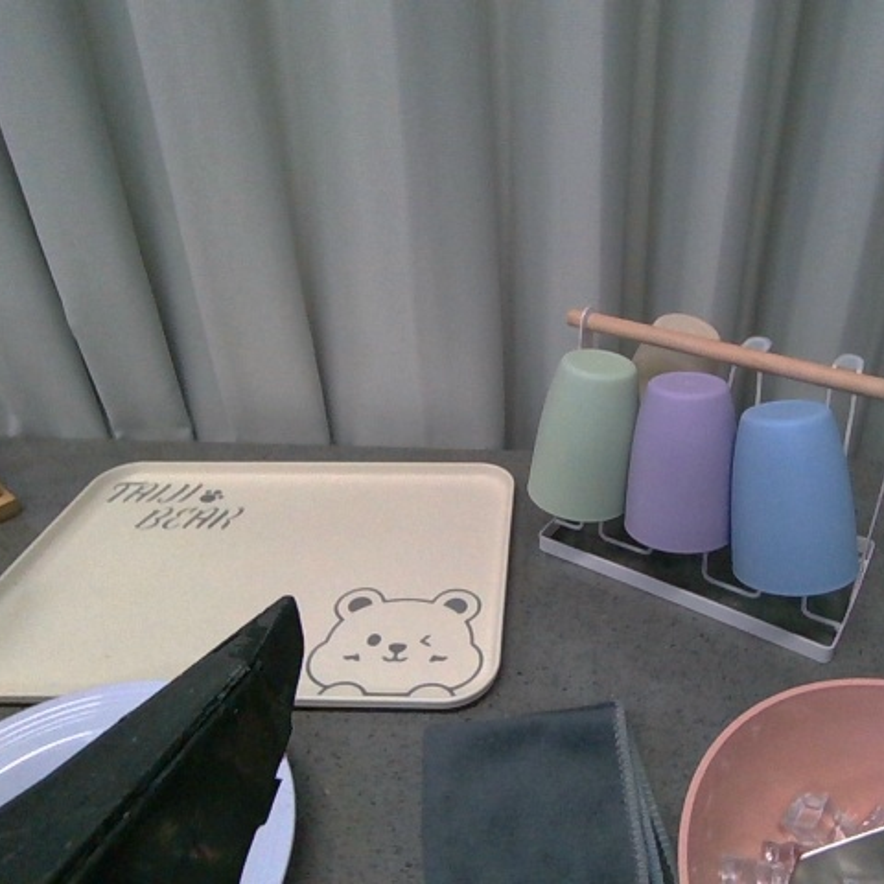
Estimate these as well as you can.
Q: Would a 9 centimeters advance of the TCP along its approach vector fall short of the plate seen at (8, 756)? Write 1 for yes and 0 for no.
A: 1
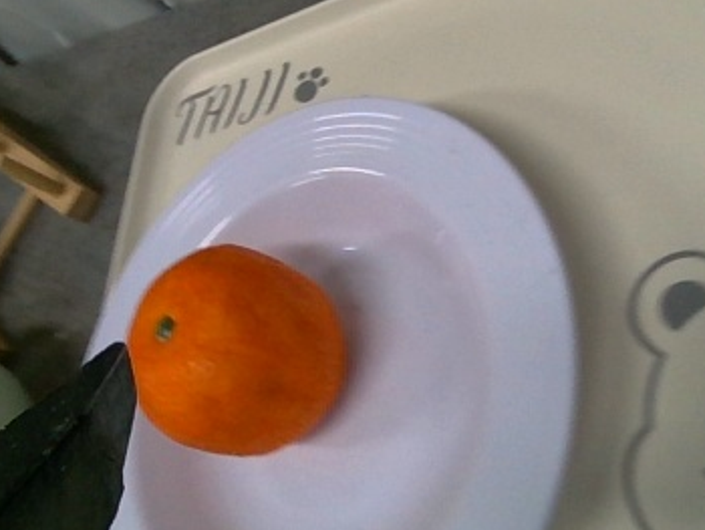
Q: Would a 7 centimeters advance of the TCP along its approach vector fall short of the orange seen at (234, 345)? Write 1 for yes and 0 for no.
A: 1
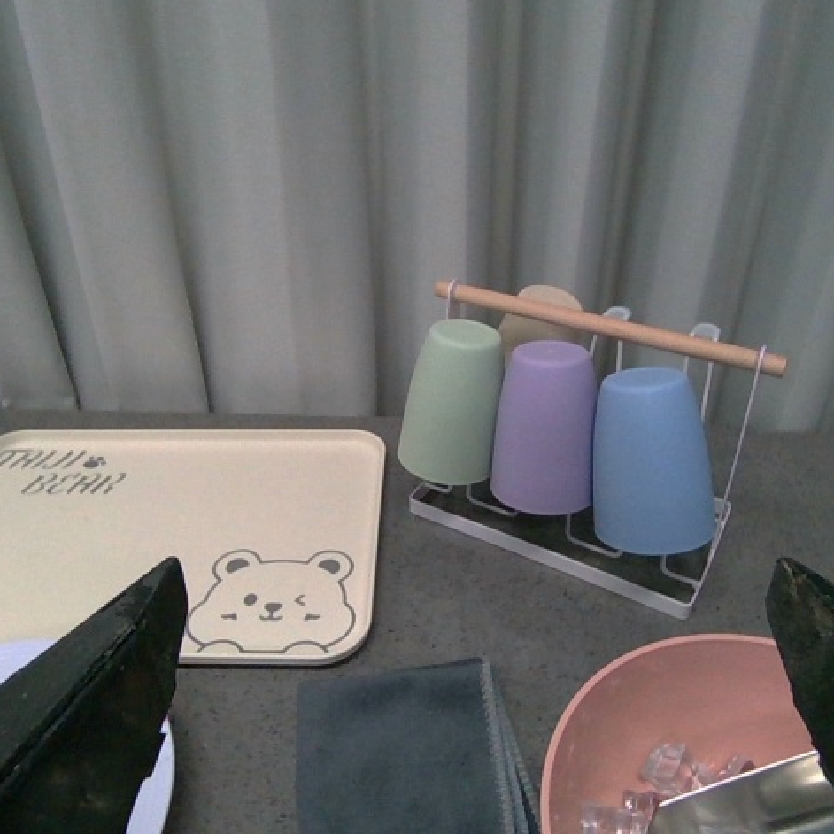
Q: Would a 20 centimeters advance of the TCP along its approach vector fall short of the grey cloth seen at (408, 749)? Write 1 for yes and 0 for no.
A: 0
